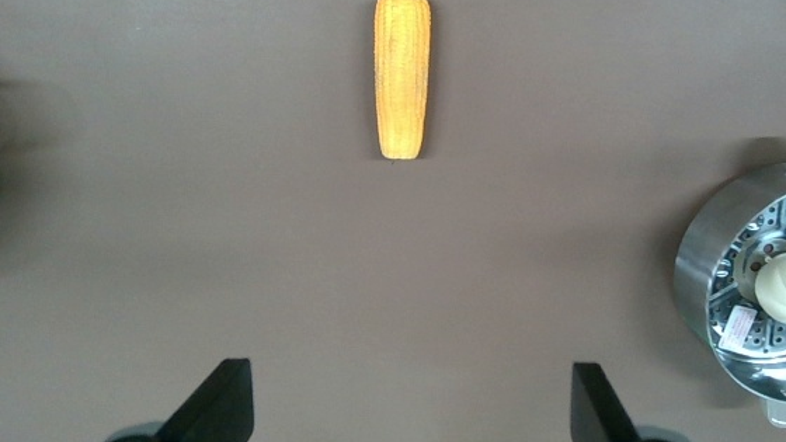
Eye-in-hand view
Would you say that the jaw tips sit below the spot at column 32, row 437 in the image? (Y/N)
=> N
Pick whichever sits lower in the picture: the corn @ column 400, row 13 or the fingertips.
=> the fingertips
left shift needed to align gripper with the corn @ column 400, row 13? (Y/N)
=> Y
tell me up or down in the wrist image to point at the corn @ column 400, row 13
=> up
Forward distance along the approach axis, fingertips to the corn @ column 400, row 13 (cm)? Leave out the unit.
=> 33.9
